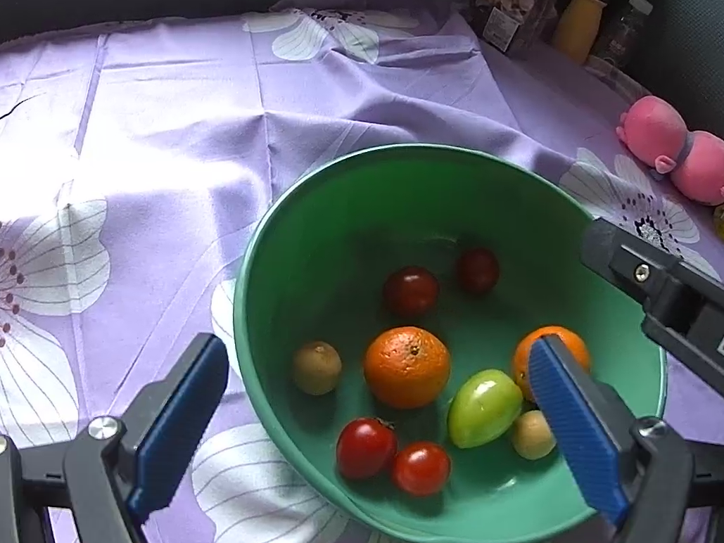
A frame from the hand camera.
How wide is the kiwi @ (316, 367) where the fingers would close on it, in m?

0.024 m

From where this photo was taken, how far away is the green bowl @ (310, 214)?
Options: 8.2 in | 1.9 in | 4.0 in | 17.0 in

8.2 in

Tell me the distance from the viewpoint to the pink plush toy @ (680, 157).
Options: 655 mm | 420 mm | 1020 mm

420 mm

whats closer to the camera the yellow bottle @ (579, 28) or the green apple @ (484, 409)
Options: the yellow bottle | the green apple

the green apple

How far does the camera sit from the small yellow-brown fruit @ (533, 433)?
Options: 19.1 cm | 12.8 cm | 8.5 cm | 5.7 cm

19.1 cm

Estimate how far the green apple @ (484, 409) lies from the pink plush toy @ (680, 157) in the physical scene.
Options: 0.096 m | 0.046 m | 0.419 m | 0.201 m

0.419 m

